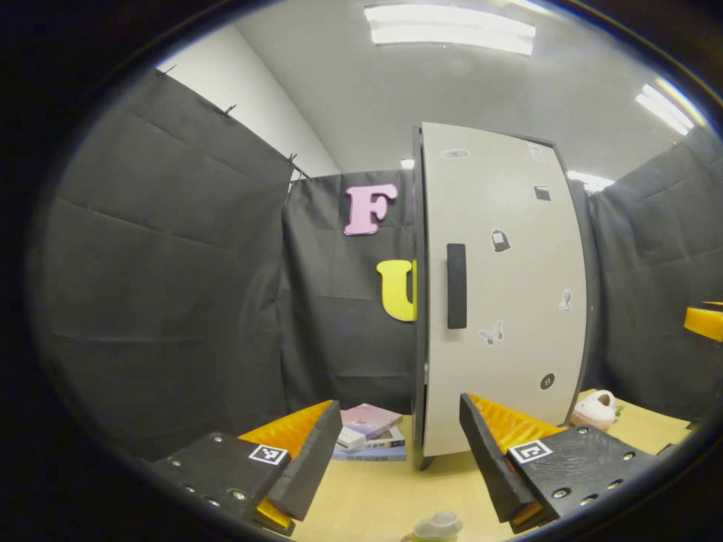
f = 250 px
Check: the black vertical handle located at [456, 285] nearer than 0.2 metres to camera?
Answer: no
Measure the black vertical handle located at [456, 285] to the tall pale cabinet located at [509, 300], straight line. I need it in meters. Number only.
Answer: 0.126
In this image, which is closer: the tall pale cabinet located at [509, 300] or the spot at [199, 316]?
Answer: tall pale cabinet located at [509, 300]
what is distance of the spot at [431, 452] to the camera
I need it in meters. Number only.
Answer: 0.370
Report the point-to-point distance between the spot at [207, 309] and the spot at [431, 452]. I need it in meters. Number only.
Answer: 0.895
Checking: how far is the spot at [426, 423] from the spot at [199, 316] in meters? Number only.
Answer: 0.835
